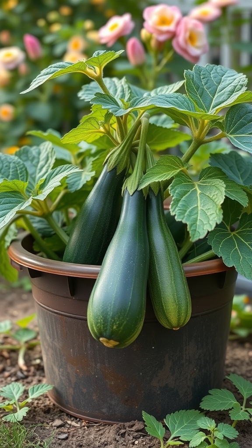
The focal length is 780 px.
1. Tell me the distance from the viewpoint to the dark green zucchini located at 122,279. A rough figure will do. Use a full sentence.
The camera sees the dark green zucchini located at 122,279 at a depth of 1.1 meters.
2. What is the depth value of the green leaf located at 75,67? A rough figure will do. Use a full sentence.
The estimated depth of the green leaf located at 75,67 from the camera is 1.2 meters.
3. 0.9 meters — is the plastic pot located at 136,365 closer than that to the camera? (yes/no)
no
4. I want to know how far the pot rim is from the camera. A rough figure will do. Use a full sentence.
The pot rim has a depth from the camera of 1.2 meters.
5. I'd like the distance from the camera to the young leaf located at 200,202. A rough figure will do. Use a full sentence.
The young leaf located at 200,202 lies at roughly 1.1 meters from the camera.
